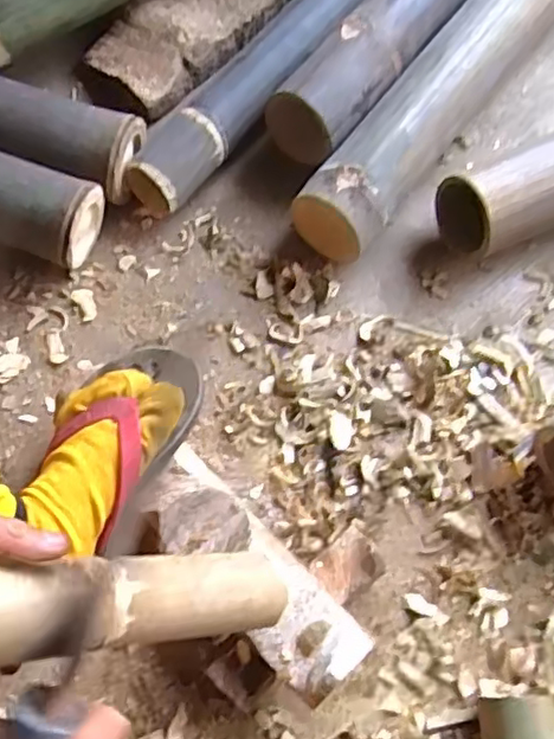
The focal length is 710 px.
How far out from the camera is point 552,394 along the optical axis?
0.65 meters

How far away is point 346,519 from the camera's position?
0.59m

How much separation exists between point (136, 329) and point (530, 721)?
1.446ft

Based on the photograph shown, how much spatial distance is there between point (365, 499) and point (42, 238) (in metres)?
0.36

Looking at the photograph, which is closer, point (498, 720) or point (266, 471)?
point (498, 720)

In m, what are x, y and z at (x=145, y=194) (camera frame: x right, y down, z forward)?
(-0.128, -0.166, 0.678)

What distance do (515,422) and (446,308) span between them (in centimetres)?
12.0

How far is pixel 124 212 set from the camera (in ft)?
2.23

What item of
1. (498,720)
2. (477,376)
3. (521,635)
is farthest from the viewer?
(477,376)

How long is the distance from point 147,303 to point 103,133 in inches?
6.02

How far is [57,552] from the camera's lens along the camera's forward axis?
13.22 inches

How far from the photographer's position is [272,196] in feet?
2.30

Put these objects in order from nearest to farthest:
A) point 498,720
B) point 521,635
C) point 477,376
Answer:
point 498,720, point 521,635, point 477,376

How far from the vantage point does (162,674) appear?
0.54 meters

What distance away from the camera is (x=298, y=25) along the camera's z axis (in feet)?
2.27

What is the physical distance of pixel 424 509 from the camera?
1.982 ft

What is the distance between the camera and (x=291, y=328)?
0.65 meters

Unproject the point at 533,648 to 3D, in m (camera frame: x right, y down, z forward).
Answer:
(0.200, 0.222, 0.571)

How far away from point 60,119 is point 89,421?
290 millimetres

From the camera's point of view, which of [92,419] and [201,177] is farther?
[201,177]

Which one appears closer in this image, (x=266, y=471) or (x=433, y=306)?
(x=266, y=471)

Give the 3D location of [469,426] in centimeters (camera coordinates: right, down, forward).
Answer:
(16.3, 5.1, 62.9)

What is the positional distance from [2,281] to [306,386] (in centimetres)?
30.0
